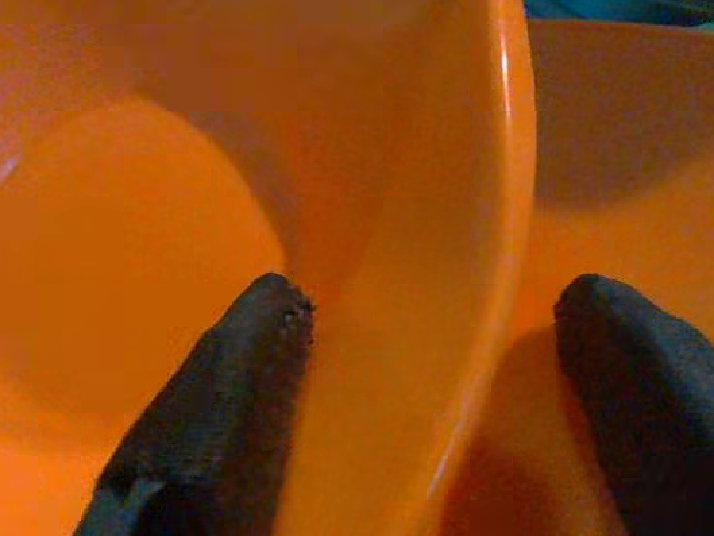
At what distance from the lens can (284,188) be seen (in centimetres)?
12.7

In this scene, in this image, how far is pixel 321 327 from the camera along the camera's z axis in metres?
0.11

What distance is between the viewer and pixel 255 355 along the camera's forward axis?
0.08 meters

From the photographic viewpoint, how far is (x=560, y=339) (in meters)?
0.10

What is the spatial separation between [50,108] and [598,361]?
5.84 inches

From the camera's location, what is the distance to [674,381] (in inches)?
2.61

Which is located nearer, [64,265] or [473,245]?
[473,245]

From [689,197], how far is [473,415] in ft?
0.26

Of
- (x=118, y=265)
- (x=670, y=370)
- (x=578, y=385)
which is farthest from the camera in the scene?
(x=118, y=265)

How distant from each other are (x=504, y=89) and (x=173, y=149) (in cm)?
9.8

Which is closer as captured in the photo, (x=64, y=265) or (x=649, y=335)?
(x=649, y=335)

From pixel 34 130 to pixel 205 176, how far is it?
5.2cm

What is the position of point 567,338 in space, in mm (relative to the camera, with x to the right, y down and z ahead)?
(38, 13, 96)

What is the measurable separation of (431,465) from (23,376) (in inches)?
4.48

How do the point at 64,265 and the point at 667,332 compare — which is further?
the point at 64,265

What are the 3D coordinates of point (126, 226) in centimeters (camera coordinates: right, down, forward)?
(-5.8, -1.0, 13.9)

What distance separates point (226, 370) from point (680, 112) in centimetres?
10.9

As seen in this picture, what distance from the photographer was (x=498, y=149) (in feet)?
0.22

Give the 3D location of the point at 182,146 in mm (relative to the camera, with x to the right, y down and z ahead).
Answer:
(-44, -31, 141)

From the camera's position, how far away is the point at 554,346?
0.10m

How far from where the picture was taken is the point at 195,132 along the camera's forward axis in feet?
0.46

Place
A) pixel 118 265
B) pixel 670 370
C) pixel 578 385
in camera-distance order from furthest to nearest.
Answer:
pixel 118 265 > pixel 578 385 > pixel 670 370

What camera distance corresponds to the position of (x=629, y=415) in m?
0.07
